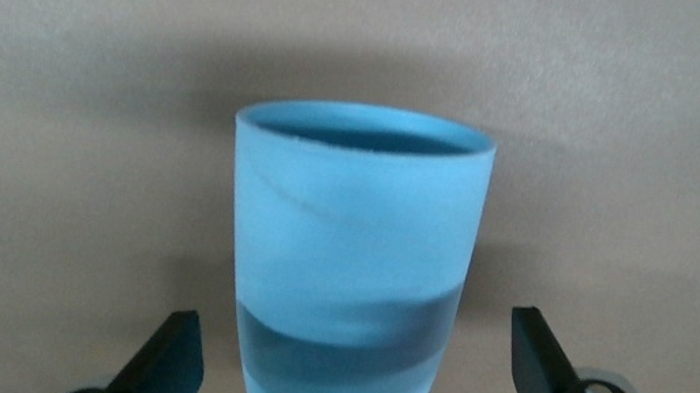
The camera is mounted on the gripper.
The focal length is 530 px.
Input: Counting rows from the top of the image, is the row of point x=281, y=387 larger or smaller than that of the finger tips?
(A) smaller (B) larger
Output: B
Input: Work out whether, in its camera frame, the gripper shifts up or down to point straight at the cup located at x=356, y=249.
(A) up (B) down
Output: A
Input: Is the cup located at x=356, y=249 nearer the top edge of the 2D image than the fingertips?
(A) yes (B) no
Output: A
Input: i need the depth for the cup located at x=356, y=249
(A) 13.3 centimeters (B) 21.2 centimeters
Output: A
